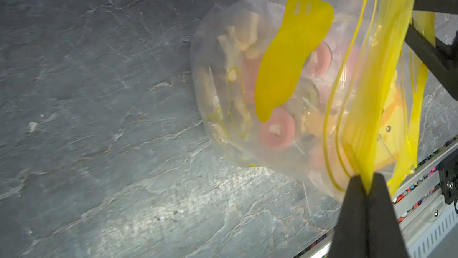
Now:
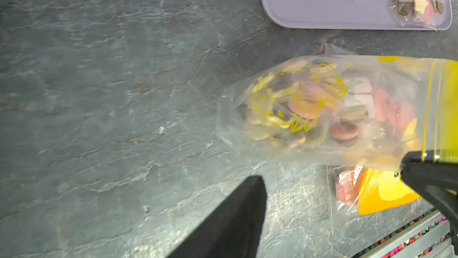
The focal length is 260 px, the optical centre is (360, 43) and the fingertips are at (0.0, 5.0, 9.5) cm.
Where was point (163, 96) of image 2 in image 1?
[25, 80]
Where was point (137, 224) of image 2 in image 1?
[21, 252]
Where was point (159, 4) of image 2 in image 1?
out of view
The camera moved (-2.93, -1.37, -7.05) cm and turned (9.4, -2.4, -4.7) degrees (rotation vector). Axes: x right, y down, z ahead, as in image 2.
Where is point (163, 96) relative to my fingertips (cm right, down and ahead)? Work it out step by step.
Same point in image 1: (25, 80)
Lens distortion: small
Corrected for the turn = (25, 80) rotated by (-9.4, 2.4, 4.7) degrees = (40, 95)
Parallax in x = 40 - 163 = -123 px
Pixels from centre = 40 - 360 = -320 px
Depth = (focal length * move right - pixels from centre * move ahead) / parallax = (260 * (-2.93) - (-320) * (-7.05)) / (-123) = (-761.8 - 2256) / (-123) = -3017.8 / (-123) = 24.5 cm
Right of the camera: about -18.7 cm
Down from the camera: about 4.7 cm
Offset = (right, down, depth) - fingertips = (-18.7, 4.7, 24.5) - (0.0, 5.0, 9.5) = (-18.7, -0.3, 15.0) cm
Is that point where the fingertips would close? no
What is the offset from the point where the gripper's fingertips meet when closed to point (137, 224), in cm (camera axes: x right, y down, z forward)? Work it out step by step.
Same point in image 1: (21, 252)
Lens distortion: small
Corrected for the turn = (21, 252) rotated by (-9.4, 2.4, 4.7) degrees = (-17, 284)
Parallax in x = -17 - 137 = -154 px
Pixels from centre = -17 - 360 = -377 px
Depth = (focal length * move right - pixels from centre * move ahead) / parallax = (260 * (-2.93) - (-377) * (-7.05)) / (-154) = (-761.8 - 2657.85) / (-154) = -3419.65 / (-154) = 22.2 cm
Right of the camera: about -19.2 cm
Down from the camera: about 14.6 cm
Offset = (right, down, depth) - fingertips = (-19.2, 14.6, 22.2) - (0.0, 5.0, 9.5) = (-19.2, 9.6, 12.7) cm
Is that point where the fingertips would close? no
